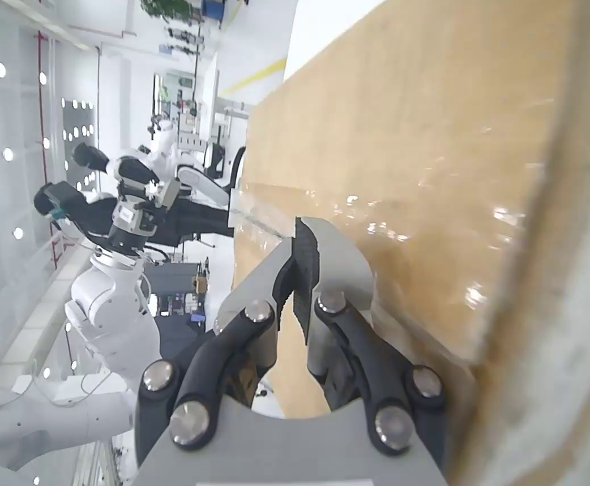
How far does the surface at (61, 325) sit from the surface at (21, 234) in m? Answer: Approx. 2.27 m.
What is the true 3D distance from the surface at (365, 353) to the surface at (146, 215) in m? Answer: Approx. 0.45 m.
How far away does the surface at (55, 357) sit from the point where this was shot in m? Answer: Approx. 6.07 m.
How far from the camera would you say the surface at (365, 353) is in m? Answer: Approx. 0.07 m.
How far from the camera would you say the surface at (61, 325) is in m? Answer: Approx. 6.26 m.
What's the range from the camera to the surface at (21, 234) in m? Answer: Approx. 5.89 m.
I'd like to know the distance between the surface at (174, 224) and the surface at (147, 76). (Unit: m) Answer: Approx. 7.02 m.
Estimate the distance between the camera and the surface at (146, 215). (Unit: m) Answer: Approx. 0.43 m.
